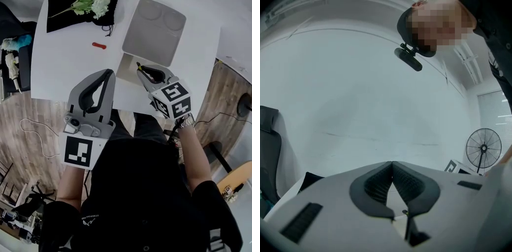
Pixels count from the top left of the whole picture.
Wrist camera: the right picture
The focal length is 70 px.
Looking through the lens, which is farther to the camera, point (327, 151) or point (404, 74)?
point (404, 74)

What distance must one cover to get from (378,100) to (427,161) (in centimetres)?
75.8

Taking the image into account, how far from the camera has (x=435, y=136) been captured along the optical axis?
2.342 ft

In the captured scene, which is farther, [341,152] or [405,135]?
[405,135]

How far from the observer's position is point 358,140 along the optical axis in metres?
0.457

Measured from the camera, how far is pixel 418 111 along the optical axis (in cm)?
62.5

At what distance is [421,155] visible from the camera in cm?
64.1

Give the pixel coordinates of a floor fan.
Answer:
[483, 147]

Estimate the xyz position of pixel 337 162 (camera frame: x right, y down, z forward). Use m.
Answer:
(-0.311, 0.234, 0.406)

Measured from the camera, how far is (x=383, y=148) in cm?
51.5

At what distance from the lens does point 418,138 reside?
2.045 ft

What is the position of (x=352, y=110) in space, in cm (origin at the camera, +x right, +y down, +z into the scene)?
(-21.4, -10.0, 44.6)

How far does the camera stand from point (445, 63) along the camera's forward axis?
941 millimetres

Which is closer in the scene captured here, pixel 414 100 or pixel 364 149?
pixel 364 149

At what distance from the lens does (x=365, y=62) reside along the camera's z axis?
0.458 m

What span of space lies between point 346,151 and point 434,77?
1181 millimetres

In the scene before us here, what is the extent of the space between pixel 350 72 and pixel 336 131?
0.416 m

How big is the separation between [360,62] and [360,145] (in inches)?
23.88
